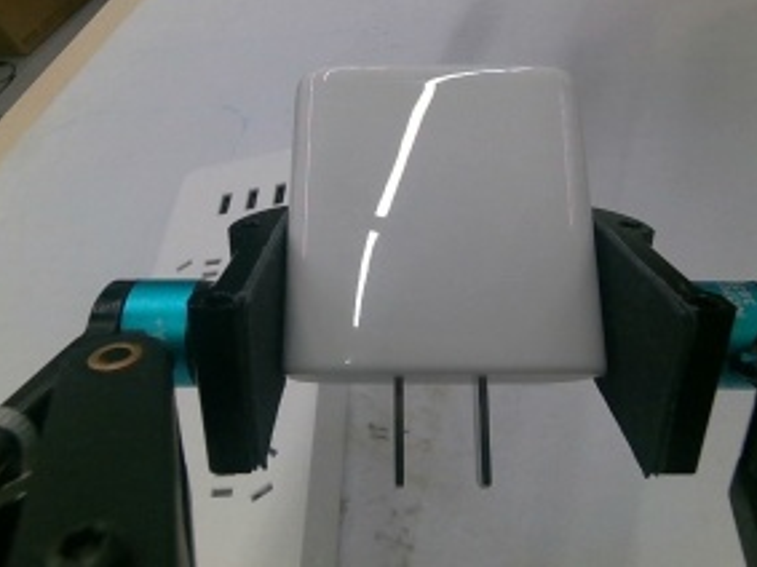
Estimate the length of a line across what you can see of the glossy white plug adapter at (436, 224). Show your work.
Real size ≈ 4.8 cm
Opposite edges: (290, 224), (589, 224)
Size in pixels = 589 - 290 = 299 px
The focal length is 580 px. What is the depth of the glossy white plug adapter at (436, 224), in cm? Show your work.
Distance from the camera = focal length × real size / size in pixels = 580 × 4.8 / 299 = 9.3 cm
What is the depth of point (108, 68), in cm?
46.4
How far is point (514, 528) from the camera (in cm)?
18.5
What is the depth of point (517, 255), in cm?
9.2
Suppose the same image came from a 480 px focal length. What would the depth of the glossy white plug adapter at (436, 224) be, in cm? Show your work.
Distance from the camera = focal length × real size / size in pixels = 480 × 4.8 / 299 = 7.7 cm
